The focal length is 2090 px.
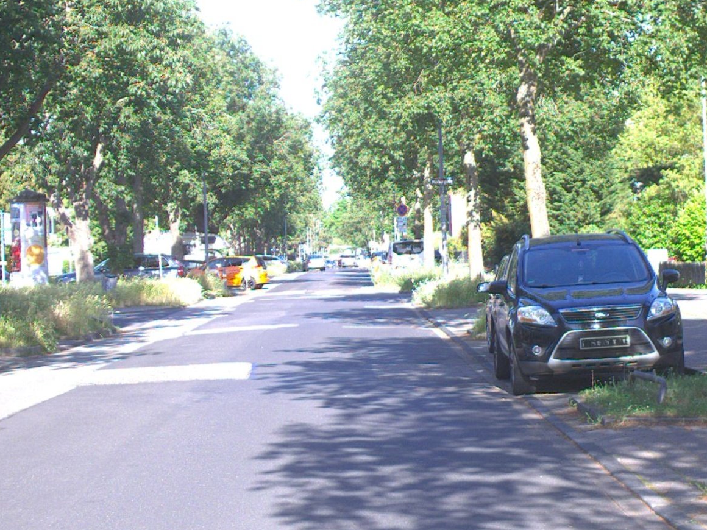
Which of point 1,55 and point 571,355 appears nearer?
point 571,355

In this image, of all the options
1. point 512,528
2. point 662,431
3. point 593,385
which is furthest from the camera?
point 593,385

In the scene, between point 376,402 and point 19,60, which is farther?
point 19,60

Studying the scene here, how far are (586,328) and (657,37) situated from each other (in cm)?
1453

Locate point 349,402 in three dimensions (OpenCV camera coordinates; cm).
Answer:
(-4, 134, 2043)

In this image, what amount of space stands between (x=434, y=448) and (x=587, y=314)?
18.6 ft

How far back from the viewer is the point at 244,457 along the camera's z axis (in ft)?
50.2

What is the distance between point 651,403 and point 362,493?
17.4 ft

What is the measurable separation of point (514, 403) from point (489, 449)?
4703 millimetres

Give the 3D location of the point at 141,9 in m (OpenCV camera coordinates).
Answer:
(-4.32, -5.18, 42.66)

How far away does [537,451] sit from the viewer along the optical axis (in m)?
15.7

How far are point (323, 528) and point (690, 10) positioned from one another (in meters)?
24.6

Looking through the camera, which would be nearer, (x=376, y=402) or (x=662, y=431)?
(x=662, y=431)

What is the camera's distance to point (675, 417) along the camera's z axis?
16.9 m

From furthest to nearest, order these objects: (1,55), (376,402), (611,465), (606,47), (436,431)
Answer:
1. (606,47)
2. (1,55)
3. (376,402)
4. (436,431)
5. (611,465)

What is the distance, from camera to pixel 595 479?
13891mm

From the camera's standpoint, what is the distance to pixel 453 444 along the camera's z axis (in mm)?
16371

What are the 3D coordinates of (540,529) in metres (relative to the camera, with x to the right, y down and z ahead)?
(1.02, 1.43, 11.34)

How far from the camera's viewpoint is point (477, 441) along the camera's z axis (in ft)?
55.0

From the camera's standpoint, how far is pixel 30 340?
3553 centimetres

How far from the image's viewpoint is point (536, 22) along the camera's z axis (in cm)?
3318

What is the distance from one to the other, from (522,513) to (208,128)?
204 feet

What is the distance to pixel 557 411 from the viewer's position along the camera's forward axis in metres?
19.6
